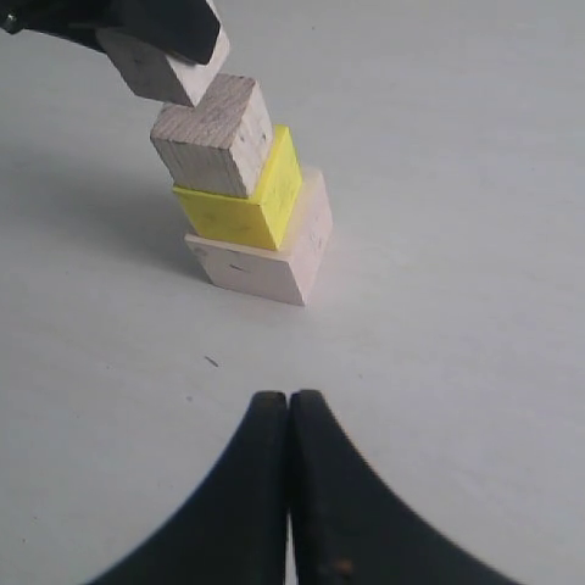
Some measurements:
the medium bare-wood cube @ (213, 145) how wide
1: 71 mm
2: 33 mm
1
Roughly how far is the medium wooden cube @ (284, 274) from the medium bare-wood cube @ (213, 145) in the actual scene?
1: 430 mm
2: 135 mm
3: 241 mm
2
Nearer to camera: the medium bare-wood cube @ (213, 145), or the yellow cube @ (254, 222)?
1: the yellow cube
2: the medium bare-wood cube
2
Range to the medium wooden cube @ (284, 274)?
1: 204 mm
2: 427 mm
2
